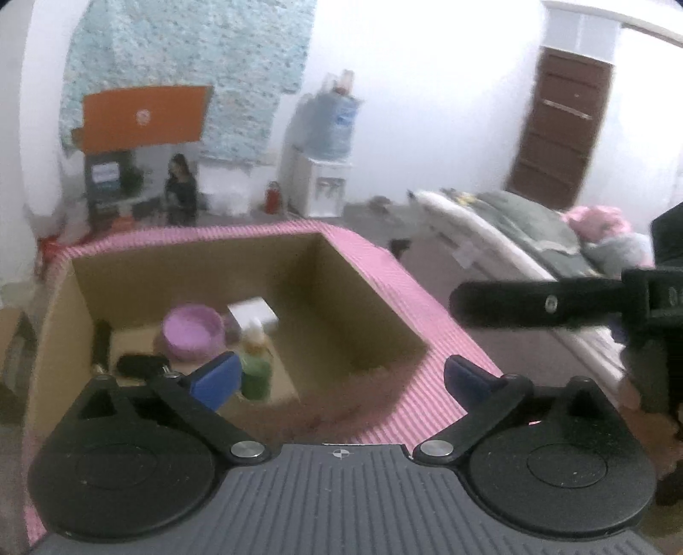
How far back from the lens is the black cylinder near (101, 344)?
27.1 centimetres, roughly.
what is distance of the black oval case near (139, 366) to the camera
27.2 centimetres or so.
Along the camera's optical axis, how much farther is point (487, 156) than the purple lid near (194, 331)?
Just about 212.9 centimetres.
